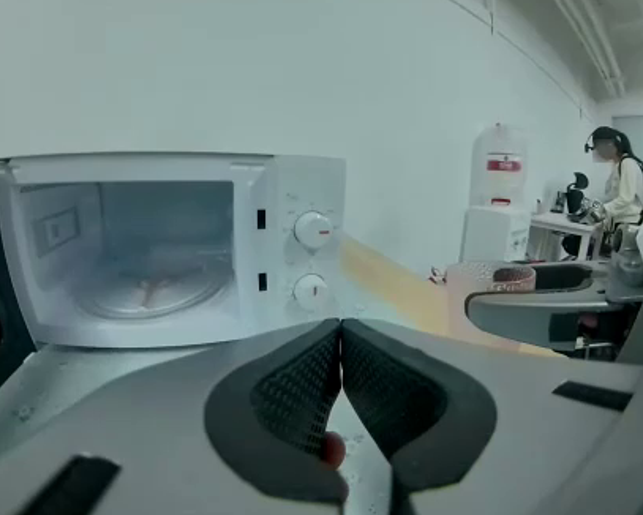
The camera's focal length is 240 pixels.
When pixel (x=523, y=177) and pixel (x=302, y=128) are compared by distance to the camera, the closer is pixel (x=302, y=128).
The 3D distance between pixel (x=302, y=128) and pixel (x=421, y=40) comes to 84.8 cm.
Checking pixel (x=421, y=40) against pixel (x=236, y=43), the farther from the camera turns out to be pixel (x=421, y=40).
